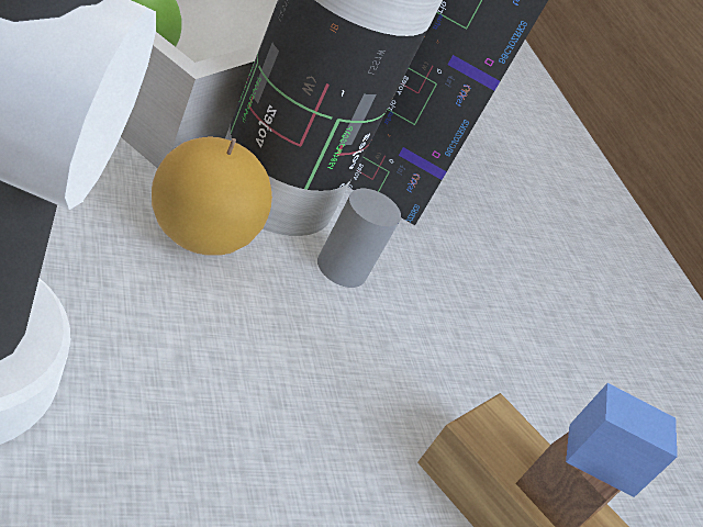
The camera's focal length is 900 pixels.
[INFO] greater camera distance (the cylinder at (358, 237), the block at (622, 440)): the cylinder
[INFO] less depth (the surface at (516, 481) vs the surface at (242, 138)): the surface at (516, 481)
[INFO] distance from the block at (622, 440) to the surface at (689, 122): 65.1 centimeters
